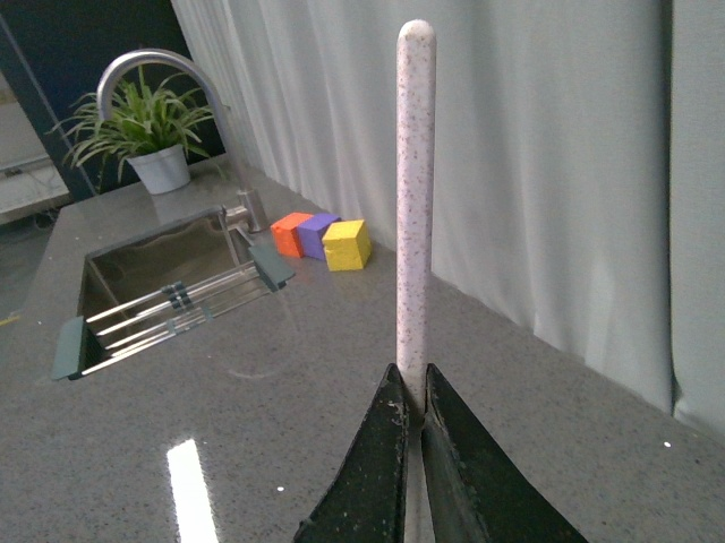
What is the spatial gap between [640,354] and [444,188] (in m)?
0.28

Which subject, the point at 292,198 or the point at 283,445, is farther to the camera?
the point at 292,198

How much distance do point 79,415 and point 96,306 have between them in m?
0.41

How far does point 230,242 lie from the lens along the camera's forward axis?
1016 millimetres

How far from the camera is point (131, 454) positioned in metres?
0.49

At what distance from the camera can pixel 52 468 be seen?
1.644ft

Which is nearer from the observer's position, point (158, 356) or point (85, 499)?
point (85, 499)

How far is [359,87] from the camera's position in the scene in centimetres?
64.1

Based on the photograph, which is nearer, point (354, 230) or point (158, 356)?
point (158, 356)

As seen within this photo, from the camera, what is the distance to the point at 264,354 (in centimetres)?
60.1

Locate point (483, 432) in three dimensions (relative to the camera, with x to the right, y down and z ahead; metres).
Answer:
(0.021, 0.027, 0.077)

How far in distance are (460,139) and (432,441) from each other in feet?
1.49

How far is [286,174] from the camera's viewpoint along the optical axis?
1.20m

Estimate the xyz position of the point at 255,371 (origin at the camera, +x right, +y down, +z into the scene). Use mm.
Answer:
(-137, 121, 574)

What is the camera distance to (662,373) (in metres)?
0.38

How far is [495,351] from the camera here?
504 millimetres

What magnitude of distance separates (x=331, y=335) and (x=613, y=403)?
0.34 metres
